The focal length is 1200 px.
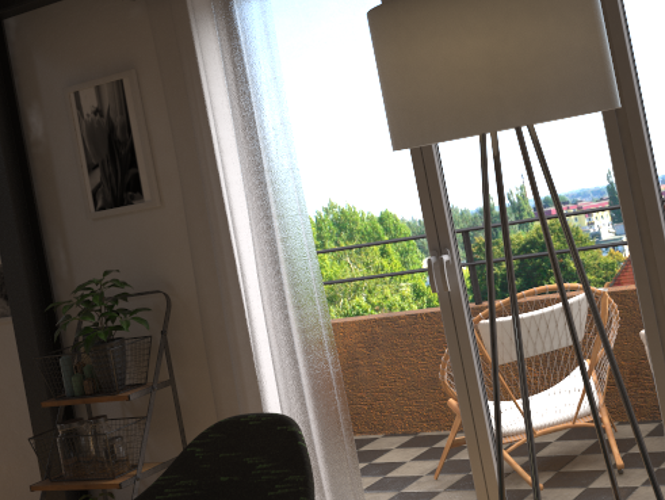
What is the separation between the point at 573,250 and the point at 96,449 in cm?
303

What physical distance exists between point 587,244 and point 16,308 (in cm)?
253

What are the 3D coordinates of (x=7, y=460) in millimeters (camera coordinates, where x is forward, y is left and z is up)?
(5785, 1494, -957)

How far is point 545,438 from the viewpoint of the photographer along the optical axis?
4.45m

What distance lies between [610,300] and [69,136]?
8.02ft

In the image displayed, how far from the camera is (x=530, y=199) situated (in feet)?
14.2

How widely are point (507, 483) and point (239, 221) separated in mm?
1420

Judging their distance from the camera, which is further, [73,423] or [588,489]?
[73,423]

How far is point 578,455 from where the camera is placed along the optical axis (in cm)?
438

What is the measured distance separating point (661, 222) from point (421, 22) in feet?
7.00

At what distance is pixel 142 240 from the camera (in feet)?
16.7

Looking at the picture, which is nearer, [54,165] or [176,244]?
[176,244]

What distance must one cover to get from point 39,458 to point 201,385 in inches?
34.4

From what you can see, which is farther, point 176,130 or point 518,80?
point 176,130

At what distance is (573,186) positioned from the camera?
4213 millimetres

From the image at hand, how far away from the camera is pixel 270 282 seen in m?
4.66

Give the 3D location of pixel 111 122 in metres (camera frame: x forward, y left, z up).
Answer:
(5.07, 0.92, 0.54)

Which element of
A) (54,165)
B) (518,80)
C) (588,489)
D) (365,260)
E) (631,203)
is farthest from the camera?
(54,165)

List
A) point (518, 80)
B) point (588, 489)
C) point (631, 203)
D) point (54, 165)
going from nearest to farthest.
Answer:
1. point (518, 80)
2. point (631, 203)
3. point (588, 489)
4. point (54, 165)

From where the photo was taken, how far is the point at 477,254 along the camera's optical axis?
4.48 m

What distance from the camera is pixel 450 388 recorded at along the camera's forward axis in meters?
4.64

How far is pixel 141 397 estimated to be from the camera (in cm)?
524

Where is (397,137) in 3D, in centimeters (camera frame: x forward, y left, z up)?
(229, -12, 21)
